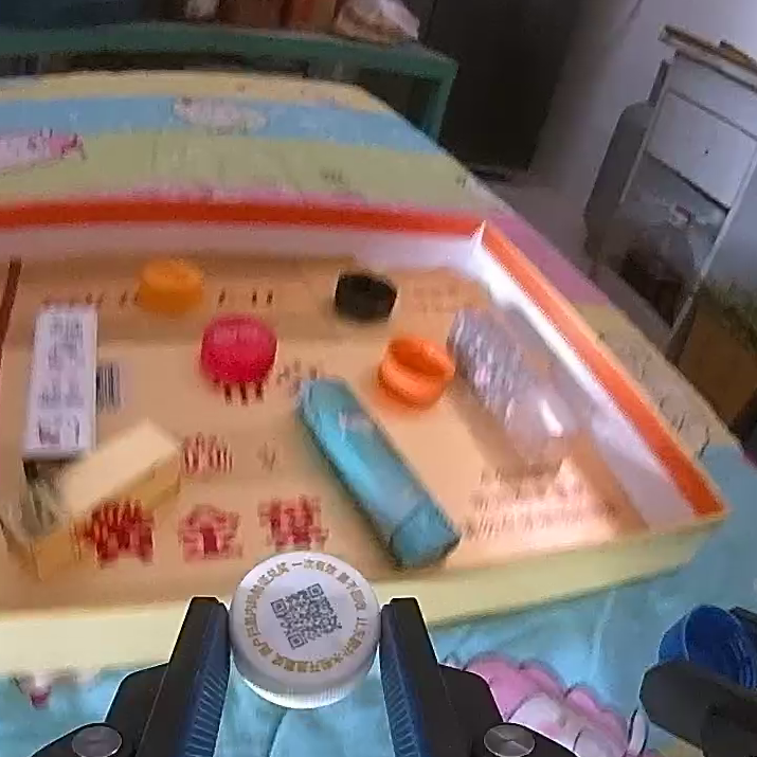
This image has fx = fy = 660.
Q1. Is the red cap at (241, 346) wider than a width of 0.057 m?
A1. Nope

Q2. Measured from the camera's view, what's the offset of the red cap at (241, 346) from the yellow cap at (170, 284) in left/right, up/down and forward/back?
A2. Right: 0.036 m, down: 0.034 m, back: 0.030 m

